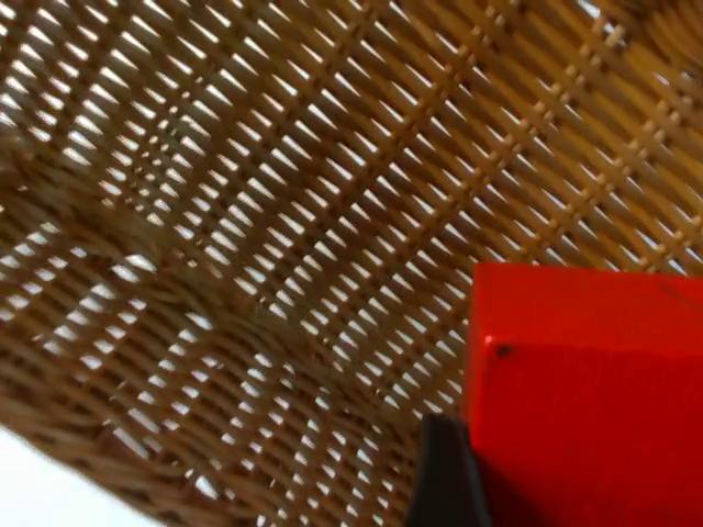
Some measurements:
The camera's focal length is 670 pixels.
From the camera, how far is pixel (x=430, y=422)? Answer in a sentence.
The estimated depth of pixel (x=430, y=422) from the camera is 4.4 in.
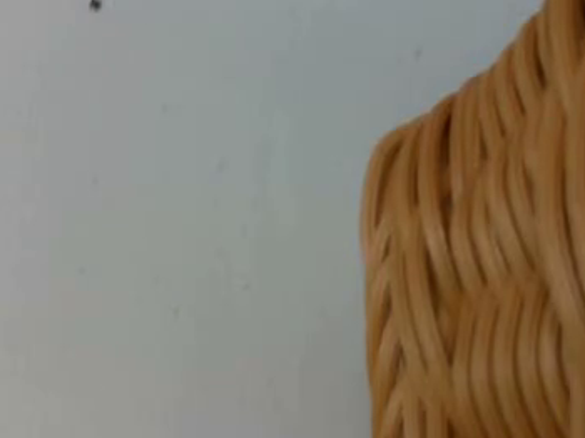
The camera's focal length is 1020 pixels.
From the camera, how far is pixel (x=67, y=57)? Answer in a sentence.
The estimated depth of pixel (x=67, y=57) from the camera is 7.9 in.
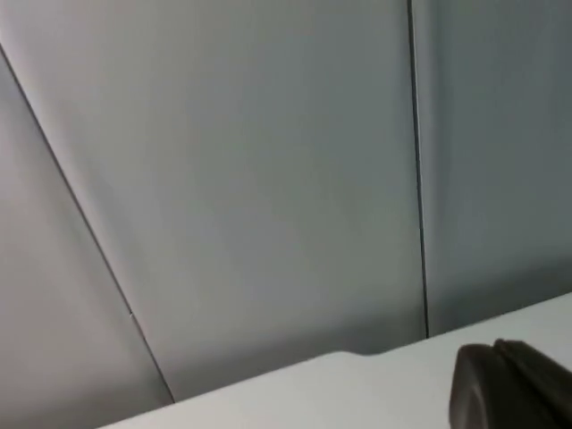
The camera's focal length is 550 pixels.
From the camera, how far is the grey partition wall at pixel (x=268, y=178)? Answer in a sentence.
The estimated depth of the grey partition wall at pixel (x=268, y=178) from the camera is 25.8 in.
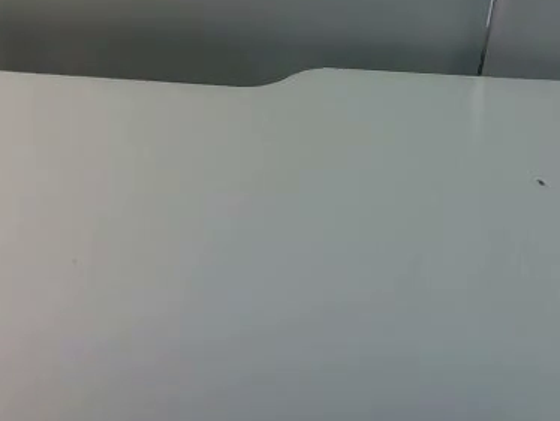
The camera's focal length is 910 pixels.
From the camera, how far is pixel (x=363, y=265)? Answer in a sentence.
The estimated depth of pixel (x=363, y=265) from the camera is 21.2 in.
